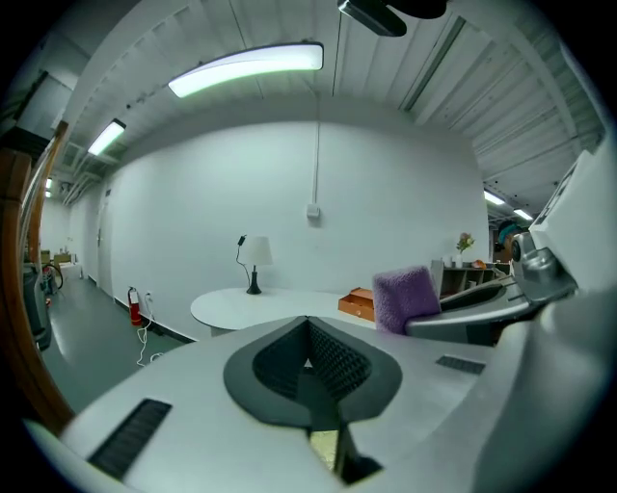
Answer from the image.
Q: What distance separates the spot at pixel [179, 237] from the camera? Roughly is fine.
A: 1097 millimetres
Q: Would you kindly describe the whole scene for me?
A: This is a wide fisheye view of an indoor space with plain white walls, a grey floor and bright ceiling lights. A white table holds a lamp and an orange box, and a fluffy purple cloth is beside a piece of robotic equipment on the right. A red fire extinguisher stands by the wall on the left.
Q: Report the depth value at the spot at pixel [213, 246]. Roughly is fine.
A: 1078 millimetres
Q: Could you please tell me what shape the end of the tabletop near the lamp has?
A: Rounded, like an oval
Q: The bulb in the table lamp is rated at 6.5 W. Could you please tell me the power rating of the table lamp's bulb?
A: 6.5 W
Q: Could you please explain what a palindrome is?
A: A palindrome is a word or phrase that reads the same forwards and backwards, such as "level".
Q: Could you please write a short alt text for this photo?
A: A fisheye view from a robot's gripper shows a white table with a lamp and an orange box beside a purple cloth.
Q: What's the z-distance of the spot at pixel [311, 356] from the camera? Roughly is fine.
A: 97 millimetres
